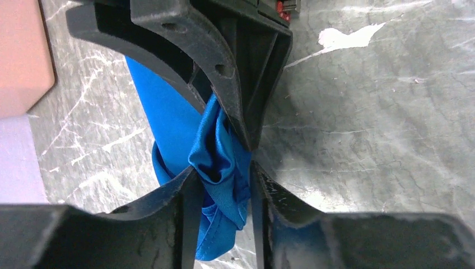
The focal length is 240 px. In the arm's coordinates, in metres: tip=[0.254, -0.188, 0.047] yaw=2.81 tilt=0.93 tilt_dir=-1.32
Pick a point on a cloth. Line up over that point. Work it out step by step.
Cloth: at (196, 142)
Going straight down, the gripper lands at: (227, 164)
Error right in the picture ~ -0.006 m
Error up in the picture ~ 0.016 m
Picture right, in the arm's axes = (cos(yaw), sin(yaw)) = (cos(2.81), sin(2.81)) = (-0.946, 0.326)
Picture up, in the arm's axes = (-sin(yaw), cos(yaw)) = (-0.326, -0.946)
Move = error right * picture right + error up * picture up = -0.006 * (-0.946, 0.326) + 0.016 * (-0.326, -0.946) = (0.000, -0.017) m
Target = tip + move = (0.254, -0.188) + (0.000, -0.017) = (0.254, -0.205) m
Length of the move = sqrt(0.000**2 + (-0.017)**2) = 0.017 m
Lined up to begin with (within 0.02 m)? 0.017 < 0.02, so yes
